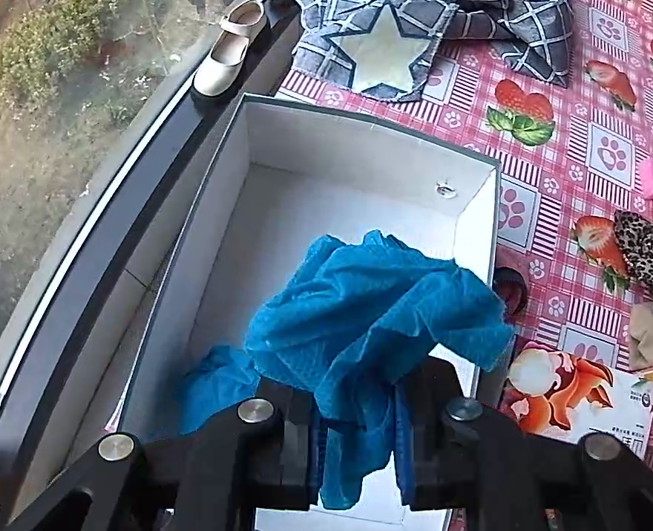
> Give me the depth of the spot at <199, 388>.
Roughly 29.2 cm.
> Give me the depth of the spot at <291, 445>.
Roughly 7.8 cm.
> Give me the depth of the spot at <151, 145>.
Roughly 81.1 cm.
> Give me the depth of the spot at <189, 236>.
Roughly 28.5 cm.
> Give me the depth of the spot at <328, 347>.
Roughly 8.3 cm.
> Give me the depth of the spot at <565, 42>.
Roughly 43.6 cm.
